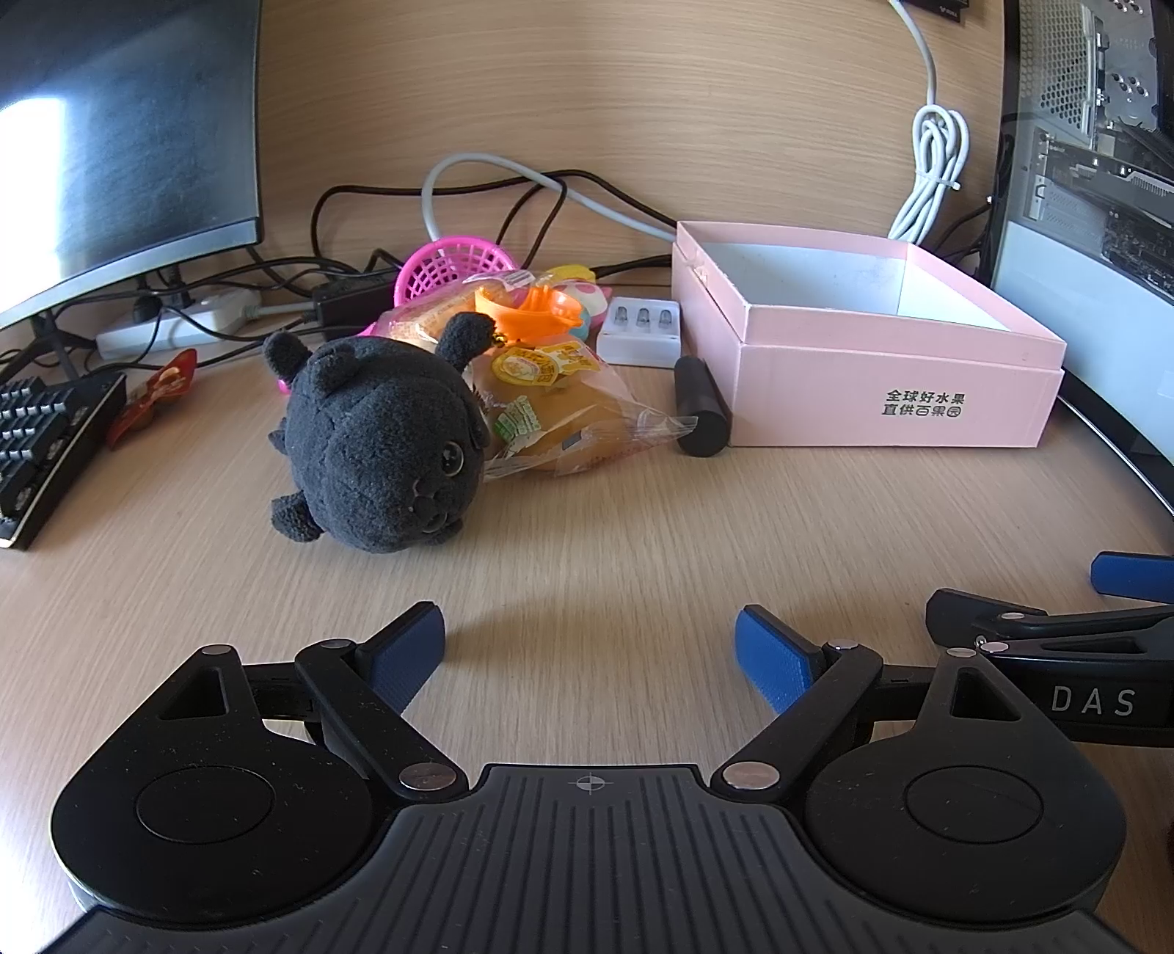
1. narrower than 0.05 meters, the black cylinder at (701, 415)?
Yes.
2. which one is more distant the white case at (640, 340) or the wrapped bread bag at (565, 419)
white case
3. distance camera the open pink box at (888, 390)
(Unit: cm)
23.4
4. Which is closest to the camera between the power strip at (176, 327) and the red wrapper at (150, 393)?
red wrapper
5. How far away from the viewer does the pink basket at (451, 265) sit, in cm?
33.9
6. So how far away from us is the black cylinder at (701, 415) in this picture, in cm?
24.6
